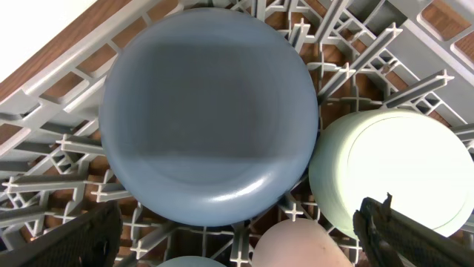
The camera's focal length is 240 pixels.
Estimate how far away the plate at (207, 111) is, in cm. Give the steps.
Real span ≈ 17.4 cm
Edges: (118, 177), (299, 56)
Apparent span = √((299 − 118)² + (177 − 56)²) = 218 px
Depth = focal length × real span ÷ apparent span = 240 × 17.4 ÷ 218 = 19.2 cm
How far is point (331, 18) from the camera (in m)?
0.236
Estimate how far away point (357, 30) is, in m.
0.278
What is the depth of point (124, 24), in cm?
20.5
